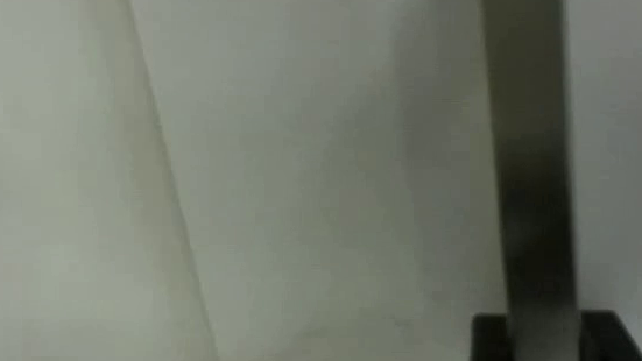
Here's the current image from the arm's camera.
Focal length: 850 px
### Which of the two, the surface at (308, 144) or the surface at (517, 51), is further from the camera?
Looking at the surface at (308, 144) and the surface at (517, 51), the one further back is the surface at (308, 144).

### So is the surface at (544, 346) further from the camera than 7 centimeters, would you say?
Yes.

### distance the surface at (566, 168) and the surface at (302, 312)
Straight-line distance, the surface at (566, 168) to the surface at (302, 312): 7.4 centimeters.

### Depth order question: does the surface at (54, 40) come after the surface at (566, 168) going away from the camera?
Yes.

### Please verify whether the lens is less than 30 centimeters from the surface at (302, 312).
Yes.

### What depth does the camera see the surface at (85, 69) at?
The surface at (85, 69) appears at a camera distance of 20.1 centimeters.

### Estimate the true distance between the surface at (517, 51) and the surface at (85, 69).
The segment joining the surface at (517, 51) and the surface at (85, 69) has a length of 10.5 centimeters.

